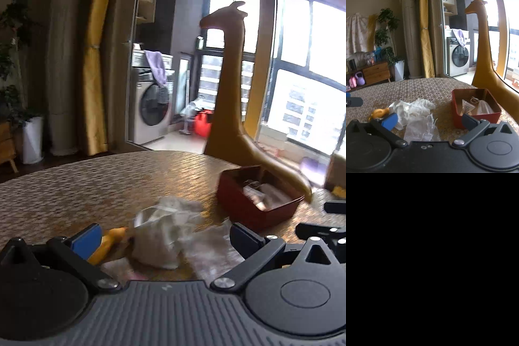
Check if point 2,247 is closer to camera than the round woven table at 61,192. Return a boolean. true
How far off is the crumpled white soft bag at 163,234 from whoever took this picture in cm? 31.7 centimetres
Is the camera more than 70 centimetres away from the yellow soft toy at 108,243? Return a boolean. false
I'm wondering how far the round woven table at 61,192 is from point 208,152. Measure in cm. 76.9 centimetres
